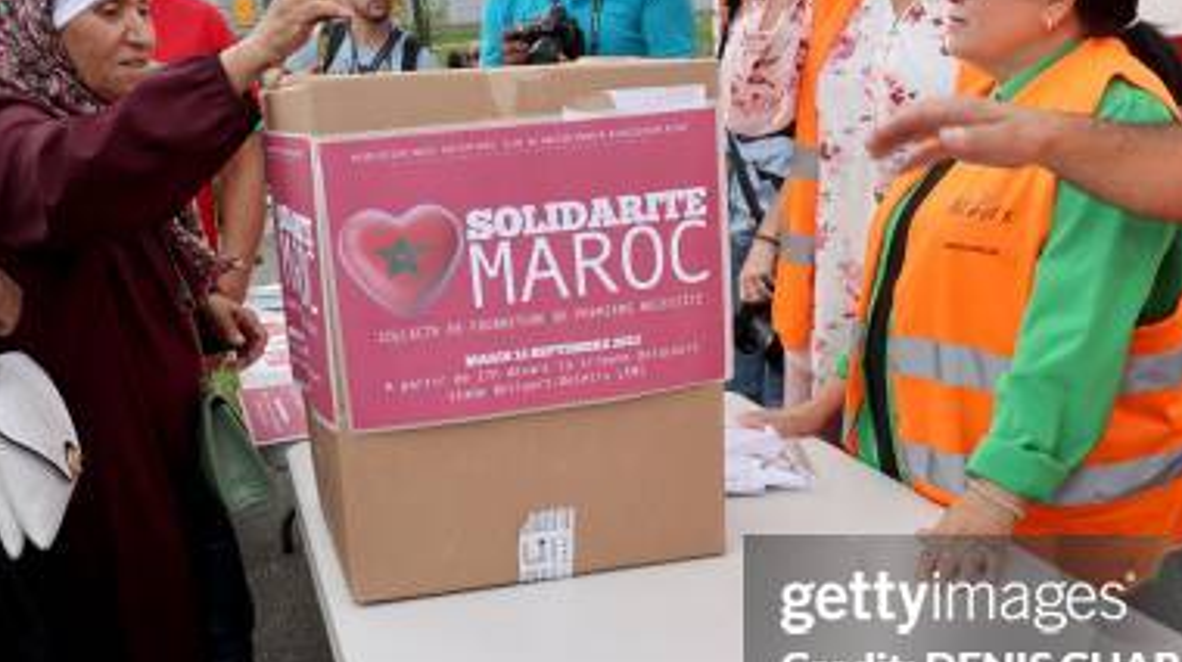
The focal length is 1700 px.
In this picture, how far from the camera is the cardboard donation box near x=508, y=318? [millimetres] Roughly 1775 millimetres
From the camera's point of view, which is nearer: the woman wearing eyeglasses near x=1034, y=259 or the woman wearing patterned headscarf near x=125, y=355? The woman wearing eyeglasses
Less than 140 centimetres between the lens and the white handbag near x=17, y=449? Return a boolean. False
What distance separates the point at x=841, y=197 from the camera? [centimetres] Roughly 287.5 centimetres
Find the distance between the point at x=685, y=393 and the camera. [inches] Roughly 73.8 inches
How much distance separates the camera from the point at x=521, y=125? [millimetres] Roughly 1729 millimetres
